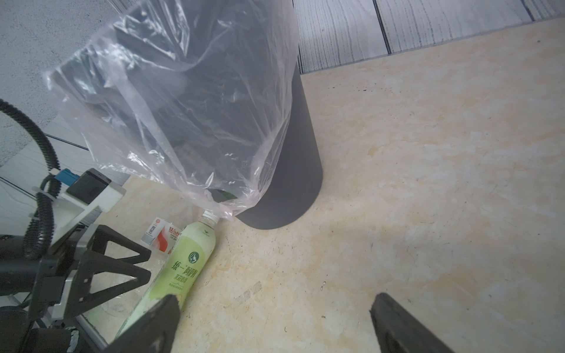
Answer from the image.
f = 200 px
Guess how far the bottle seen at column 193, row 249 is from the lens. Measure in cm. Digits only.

31.5

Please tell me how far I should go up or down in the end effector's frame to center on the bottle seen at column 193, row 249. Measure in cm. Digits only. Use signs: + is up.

-14.1

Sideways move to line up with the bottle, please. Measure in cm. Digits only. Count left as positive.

13.8

